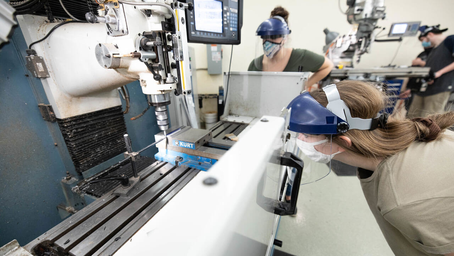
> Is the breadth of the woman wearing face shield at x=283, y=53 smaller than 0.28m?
No.
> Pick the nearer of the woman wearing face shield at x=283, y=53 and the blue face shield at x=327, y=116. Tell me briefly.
The blue face shield is closest.
